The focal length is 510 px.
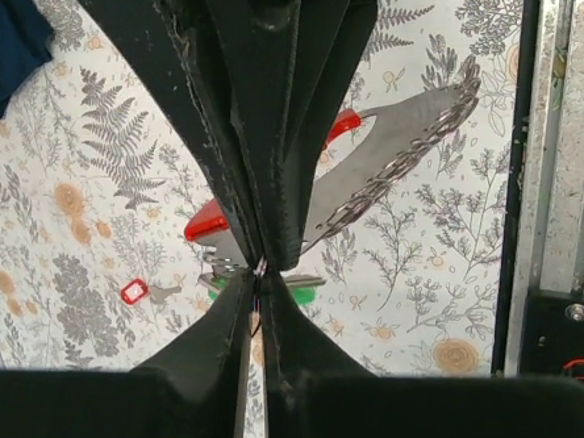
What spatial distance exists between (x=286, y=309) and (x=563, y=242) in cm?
35.6

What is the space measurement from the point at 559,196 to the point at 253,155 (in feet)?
1.114

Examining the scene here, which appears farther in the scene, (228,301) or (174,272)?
(174,272)

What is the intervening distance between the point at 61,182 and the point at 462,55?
0.450 meters

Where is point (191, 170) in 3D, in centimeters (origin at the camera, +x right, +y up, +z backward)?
(-10.0, 4.8, -50.2)

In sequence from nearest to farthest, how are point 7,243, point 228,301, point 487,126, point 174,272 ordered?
1. point 228,301
2. point 487,126
3. point 174,272
4. point 7,243

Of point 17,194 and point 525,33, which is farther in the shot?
point 17,194

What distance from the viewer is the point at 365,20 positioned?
5.50 inches

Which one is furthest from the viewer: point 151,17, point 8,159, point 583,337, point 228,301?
point 8,159

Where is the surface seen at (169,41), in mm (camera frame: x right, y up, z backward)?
(-23, 34, -95)

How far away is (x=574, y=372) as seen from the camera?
42.4 centimetres

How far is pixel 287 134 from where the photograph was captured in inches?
4.77

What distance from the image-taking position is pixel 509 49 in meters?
0.359

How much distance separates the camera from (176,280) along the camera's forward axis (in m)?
0.569

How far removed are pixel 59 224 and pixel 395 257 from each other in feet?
1.331

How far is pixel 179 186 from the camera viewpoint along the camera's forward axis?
0.516m

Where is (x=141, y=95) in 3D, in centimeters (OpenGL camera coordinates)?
(-14.8, 12.1, -49.1)

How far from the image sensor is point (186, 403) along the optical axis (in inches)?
1.73

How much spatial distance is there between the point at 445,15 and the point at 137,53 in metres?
0.322

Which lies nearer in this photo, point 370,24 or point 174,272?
point 370,24

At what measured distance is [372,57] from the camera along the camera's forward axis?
395 mm

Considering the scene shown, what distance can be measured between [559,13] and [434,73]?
0.283 ft

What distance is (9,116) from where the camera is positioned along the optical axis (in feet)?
1.878
